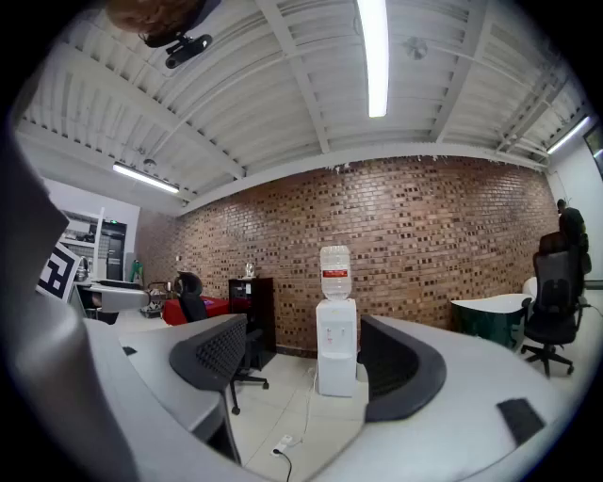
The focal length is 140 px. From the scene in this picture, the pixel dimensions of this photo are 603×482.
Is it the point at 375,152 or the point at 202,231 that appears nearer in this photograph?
the point at 375,152

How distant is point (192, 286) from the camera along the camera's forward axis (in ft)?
2.531

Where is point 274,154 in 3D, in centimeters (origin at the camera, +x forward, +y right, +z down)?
(198.3, -43.7, -135.3)

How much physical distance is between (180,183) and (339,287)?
3.349 metres

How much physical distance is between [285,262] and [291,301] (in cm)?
49.4

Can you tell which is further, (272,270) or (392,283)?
(272,270)

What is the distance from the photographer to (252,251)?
75.23 inches

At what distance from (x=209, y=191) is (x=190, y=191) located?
590mm

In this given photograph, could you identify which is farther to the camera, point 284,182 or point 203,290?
point 203,290

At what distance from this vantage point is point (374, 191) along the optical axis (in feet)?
5.023

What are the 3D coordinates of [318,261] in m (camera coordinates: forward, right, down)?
(1.620, 0.187, 0.226)

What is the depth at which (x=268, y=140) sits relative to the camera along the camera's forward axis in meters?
1.695

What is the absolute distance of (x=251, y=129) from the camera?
4.827 ft

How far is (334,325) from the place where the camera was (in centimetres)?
93.4

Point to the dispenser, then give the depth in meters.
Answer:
[335, 354], 0.900 meters

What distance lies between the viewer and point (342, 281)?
3.338ft

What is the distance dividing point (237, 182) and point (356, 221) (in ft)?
6.606

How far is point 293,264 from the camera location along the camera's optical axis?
1.709 meters
